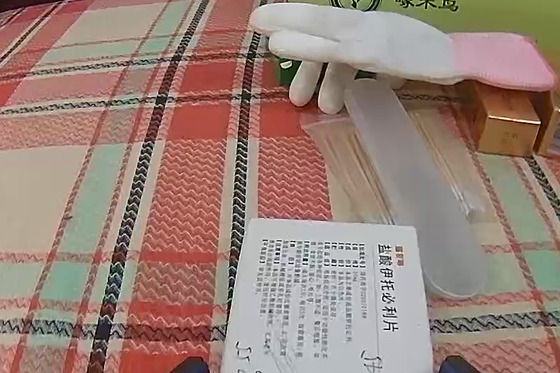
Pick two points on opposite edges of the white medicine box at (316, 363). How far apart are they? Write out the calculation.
Real size ≈ 6.0 cm
Edge pixels: (221, 362), (435, 365)
Apparent size = √((435 - 221)² + (365 - 362)²) = 214 px
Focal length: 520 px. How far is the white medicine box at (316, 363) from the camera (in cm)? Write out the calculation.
Distance = focal length × real size / apparent size = 520 × 6.0 / 214 = 14.6 cm
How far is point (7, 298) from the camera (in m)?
0.188
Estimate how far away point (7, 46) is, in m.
0.352
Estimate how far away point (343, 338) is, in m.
0.146
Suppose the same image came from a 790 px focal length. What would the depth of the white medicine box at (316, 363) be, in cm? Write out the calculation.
Distance = focal length × real size / apparent size = 790 × 6.0 / 214 = 22.1 cm
